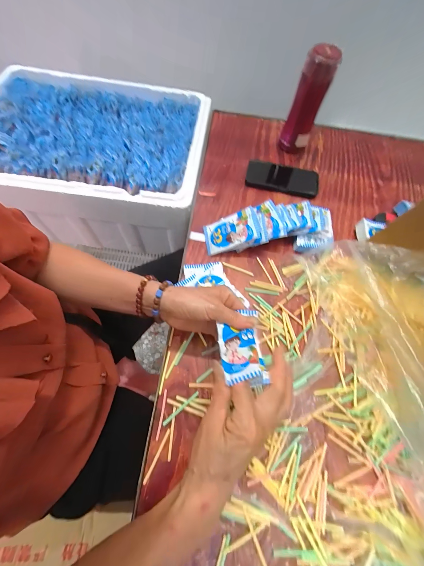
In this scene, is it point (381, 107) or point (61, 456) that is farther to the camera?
point (381, 107)

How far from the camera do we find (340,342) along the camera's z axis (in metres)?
0.373

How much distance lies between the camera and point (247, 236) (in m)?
0.411

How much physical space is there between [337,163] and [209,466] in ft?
2.212

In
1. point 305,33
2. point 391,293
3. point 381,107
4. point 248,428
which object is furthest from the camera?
point 381,107

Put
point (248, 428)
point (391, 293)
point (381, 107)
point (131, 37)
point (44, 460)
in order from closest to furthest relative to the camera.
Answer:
point (248, 428)
point (131, 37)
point (44, 460)
point (391, 293)
point (381, 107)

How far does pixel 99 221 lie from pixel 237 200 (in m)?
0.341

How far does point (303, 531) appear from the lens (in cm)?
27.4

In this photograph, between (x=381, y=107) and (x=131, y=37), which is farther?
(x=381, y=107)

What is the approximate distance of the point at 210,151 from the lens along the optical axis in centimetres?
56.1

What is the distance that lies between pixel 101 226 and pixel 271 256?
428 mm

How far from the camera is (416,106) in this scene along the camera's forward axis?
726 mm

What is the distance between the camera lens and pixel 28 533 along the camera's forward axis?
0.515m

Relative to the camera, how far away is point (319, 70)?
42.4 centimetres

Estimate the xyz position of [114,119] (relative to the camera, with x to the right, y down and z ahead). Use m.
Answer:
(-0.269, -0.451, 0.621)

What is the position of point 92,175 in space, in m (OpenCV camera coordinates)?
(-0.286, -0.258, 0.541)

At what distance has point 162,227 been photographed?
0.558 metres

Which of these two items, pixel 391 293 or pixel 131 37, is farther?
pixel 391 293

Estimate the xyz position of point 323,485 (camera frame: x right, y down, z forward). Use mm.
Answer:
(144, 261, 291)

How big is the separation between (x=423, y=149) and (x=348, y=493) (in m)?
0.797

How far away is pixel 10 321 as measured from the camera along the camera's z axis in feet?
0.681

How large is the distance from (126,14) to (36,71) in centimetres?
65.2

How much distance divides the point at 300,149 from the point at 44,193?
599 mm
